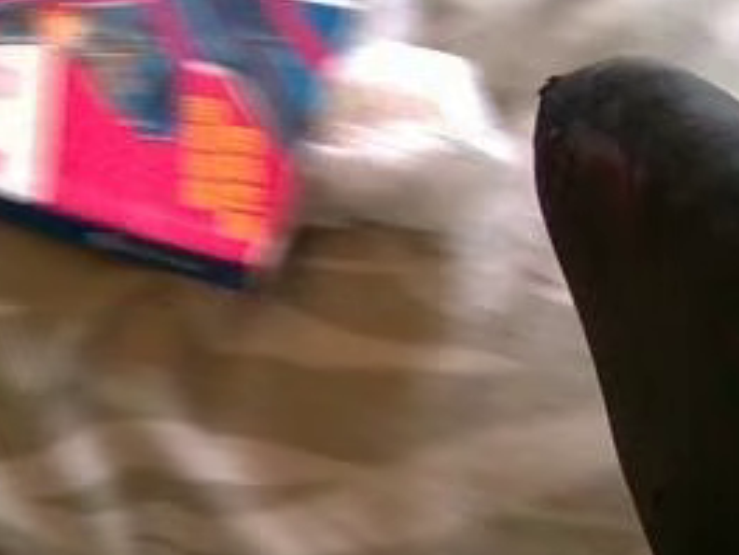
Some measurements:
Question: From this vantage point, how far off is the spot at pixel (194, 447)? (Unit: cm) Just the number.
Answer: 25

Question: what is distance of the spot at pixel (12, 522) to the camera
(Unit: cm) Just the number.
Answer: 26

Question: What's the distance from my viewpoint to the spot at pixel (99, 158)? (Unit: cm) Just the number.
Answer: 25

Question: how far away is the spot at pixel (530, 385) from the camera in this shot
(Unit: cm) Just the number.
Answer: 25

